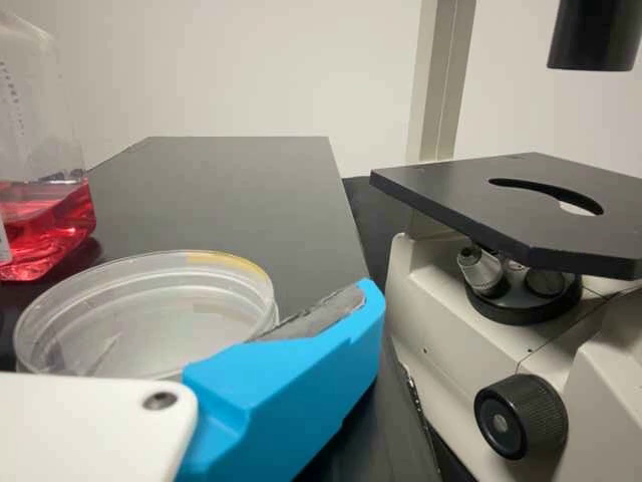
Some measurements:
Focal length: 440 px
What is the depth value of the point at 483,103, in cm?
97.6 centimetres
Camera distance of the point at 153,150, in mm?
516 millimetres
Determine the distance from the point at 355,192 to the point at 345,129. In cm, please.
18.2 centimetres
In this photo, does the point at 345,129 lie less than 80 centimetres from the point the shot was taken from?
no
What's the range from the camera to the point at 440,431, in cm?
33.8 centimetres
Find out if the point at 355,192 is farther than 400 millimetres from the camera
yes
